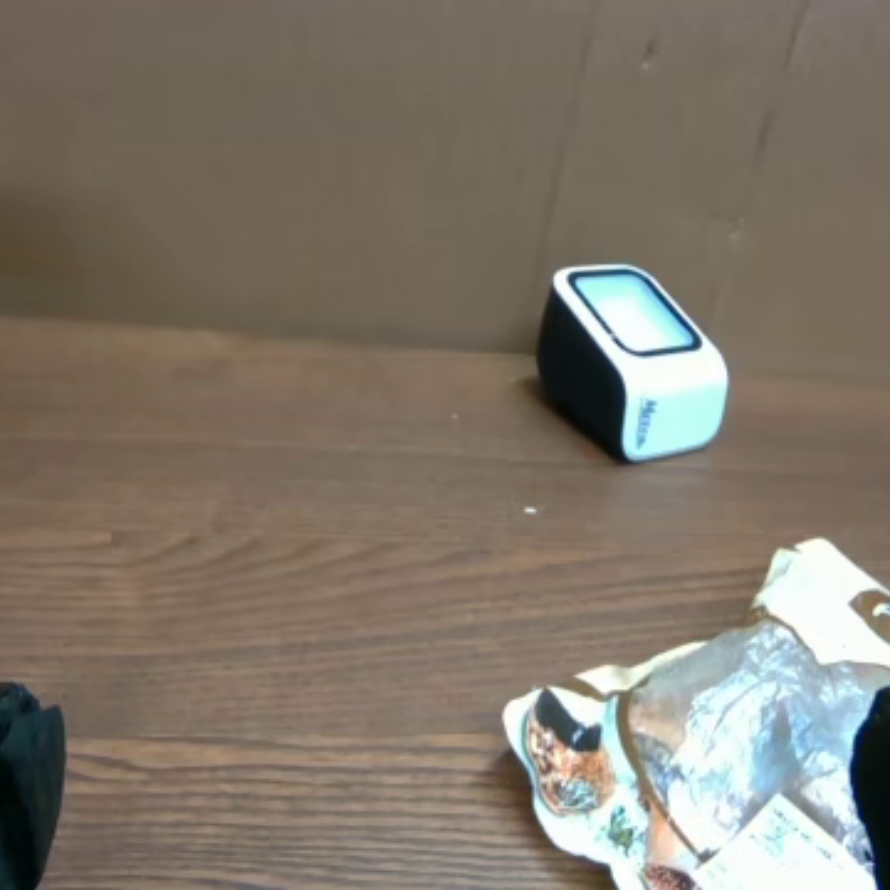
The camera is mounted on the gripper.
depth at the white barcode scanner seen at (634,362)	49 centimetres
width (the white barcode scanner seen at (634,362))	14 centimetres
